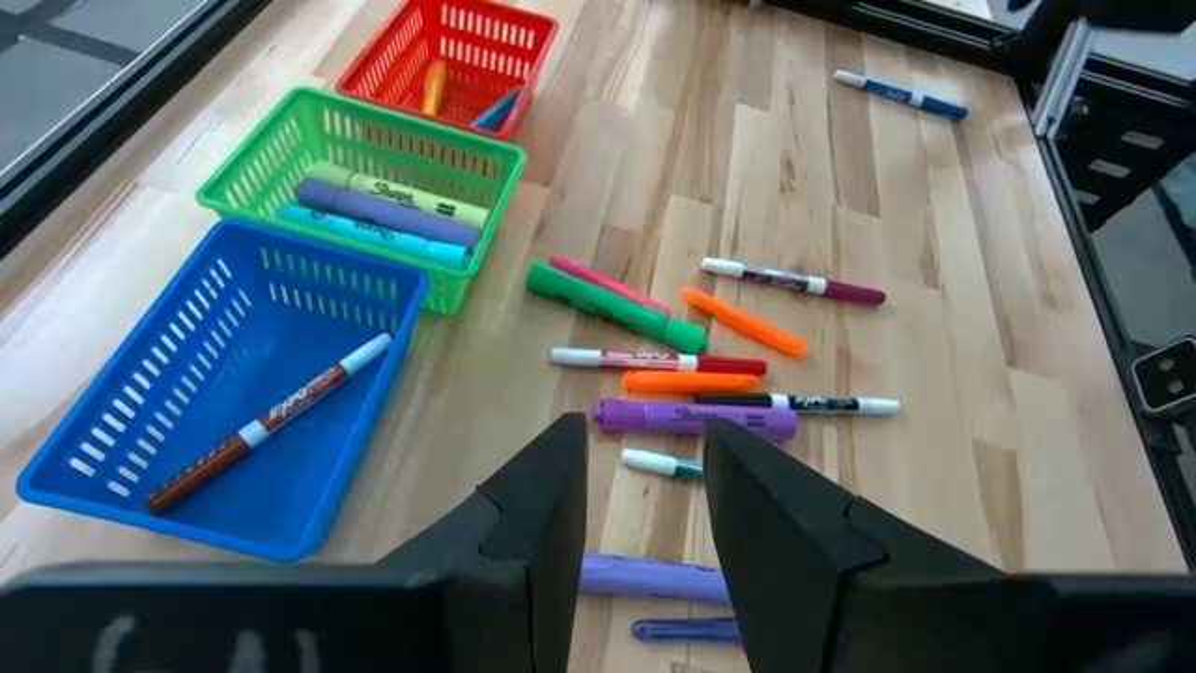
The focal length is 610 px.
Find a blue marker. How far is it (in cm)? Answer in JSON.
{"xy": [916, 100], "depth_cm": 61.0}
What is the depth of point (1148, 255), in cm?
201.0
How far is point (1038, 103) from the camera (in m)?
0.641
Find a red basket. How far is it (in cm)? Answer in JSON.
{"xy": [488, 38], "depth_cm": 48.8}
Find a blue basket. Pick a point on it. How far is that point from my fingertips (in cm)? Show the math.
Where the fingertips would meet: at (658, 449), depth ≈ 11.0 cm
Blue basket: at (275, 300), depth ≈ 34.6 cm
Forward = object depth − fingertip depth = 34.6 − 11.0 = 23.6 cm
Right of the fingertips ≈ -19.7 cm
Down from the fingertips ≈ -4.4 cm
Straight-line distance = √(forward² + right² + down²) = √(23.6² + (-19.7)² + (-4.4)²) = 31.1 cm
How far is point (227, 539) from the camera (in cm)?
23.4
